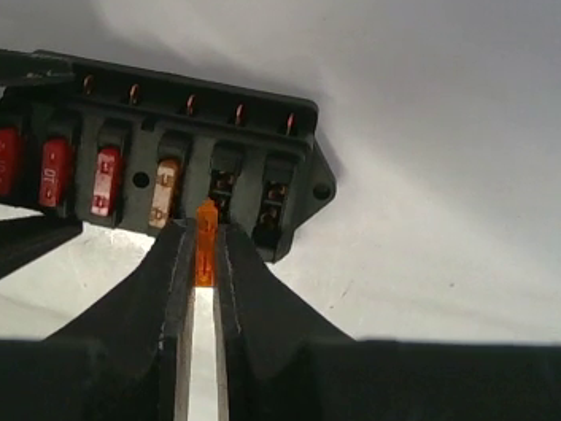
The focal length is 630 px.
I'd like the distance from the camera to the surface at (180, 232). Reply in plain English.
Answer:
Maybe 13.1 cm.
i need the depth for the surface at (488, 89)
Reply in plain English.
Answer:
Somewhere near 18.8 cm.
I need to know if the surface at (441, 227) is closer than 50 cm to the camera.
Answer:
yes
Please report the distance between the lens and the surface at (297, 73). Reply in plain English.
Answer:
I'd say 19.0 cm.
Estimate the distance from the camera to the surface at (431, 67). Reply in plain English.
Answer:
That's 18.7 cm.
